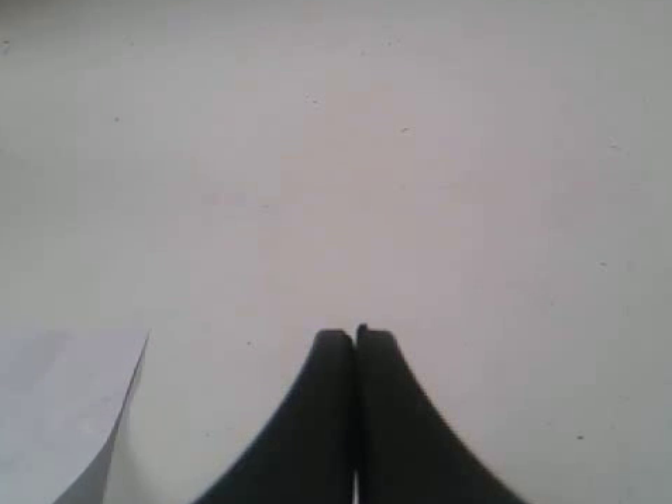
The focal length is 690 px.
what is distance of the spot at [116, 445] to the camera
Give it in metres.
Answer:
0.260 metres
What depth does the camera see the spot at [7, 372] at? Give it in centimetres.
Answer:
28.4 centimetres
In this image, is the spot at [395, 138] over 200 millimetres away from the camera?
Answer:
yes
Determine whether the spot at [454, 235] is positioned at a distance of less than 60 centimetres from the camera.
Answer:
yes
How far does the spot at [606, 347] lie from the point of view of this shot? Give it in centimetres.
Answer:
27.4 centimetres
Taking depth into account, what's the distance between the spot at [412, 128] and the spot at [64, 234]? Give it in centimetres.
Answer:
18.4 centimetres
